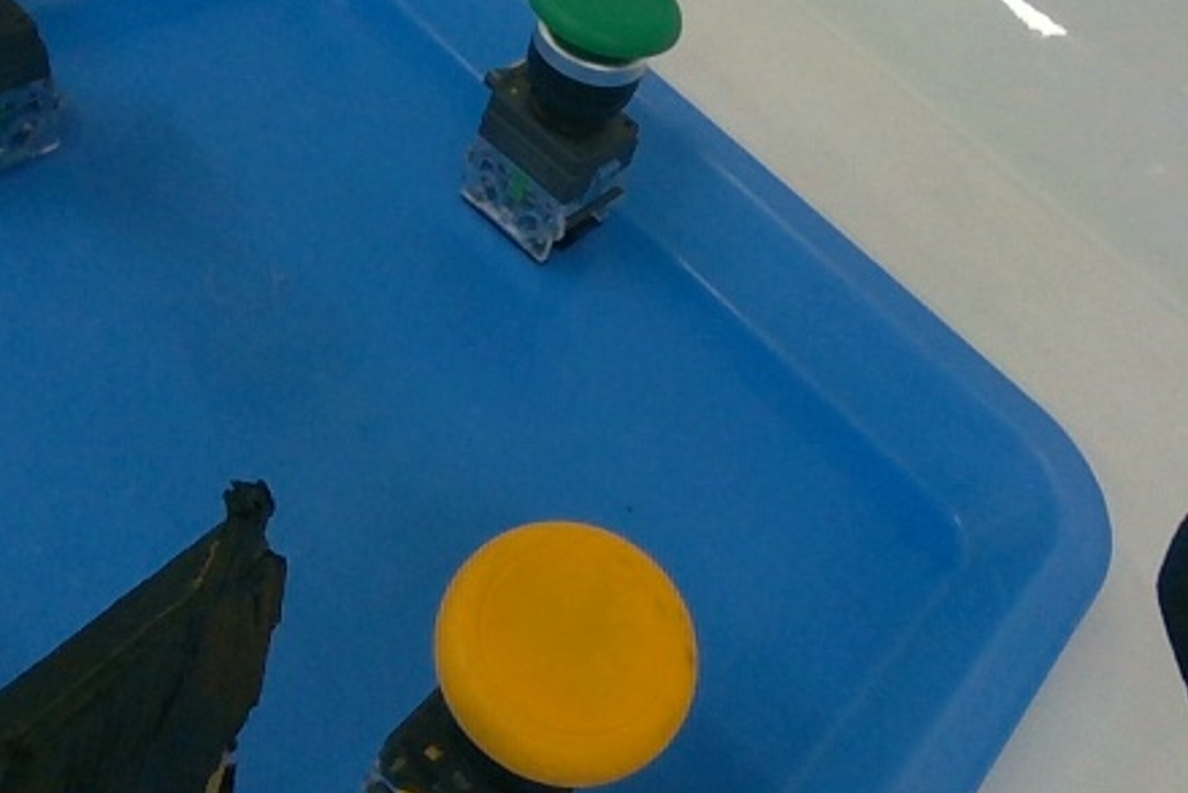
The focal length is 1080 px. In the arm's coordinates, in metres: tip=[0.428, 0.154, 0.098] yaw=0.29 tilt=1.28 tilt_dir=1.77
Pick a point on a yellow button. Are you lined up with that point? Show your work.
Yellow button: at (566, 637)
Spot straight below the gripper: (557, 750)
Offset right in the image ≈ -0.001 m
Offset up in the image ≈ 0.016 m
Image right, in the arm's axes = (cos(yaw), sin(yaw)) = (cos(0.29), sin(0.29)) = (0.958, 0.286)
Image up, in the arm's axes = (-sin(yaw), cos(yaw)) = (-0.286, 0.958)
Move = offset right · image right + offset up · image up = -0.001 · (0.958, 0.286) + 0.016 · (-0.286, 0.958) = (-0.006, 0.015) m
Target = tip + move = (0.428, 0.154) + (-0.006, 0.015) = (0.422, 0.169) m
Distance to move = √((-0.006)² + 0.015²) = 0.016 m
Lined up (within 0.02 m)? 0.016 < 0.02, so yes
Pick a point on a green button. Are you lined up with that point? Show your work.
Green button: at (602, 6)
Spot straight below the gripper: (557, 750)
Offset right in the image ≈ -0.001 m
Offset up in the image ≈ 0.171 m
Image right, in the arm's axes = (cos(yaw), sin(yaw)) = (cos(0.29), sin(0.29)) = (0.958, 0.286)
Image up, in the arm's axes = (-sin(yaw), cos(yaw)) = (-0.286, 0.958)
Move = offset right · image right + offset up · image up = -0.001 · (0.958, 0.286) + 0.171 · (-0.286, 0.958) = (-0.050, 0.164) m
Target = tip + move = (0.428, 0.154) + (-0.050, 0.164) = (0.378, 0.318) m
Distance to move = √((-0.050)² + 0.164²) = 0.171 m
Lined up (within 0.02 m)? 0.171 ≥ 0.02, so no
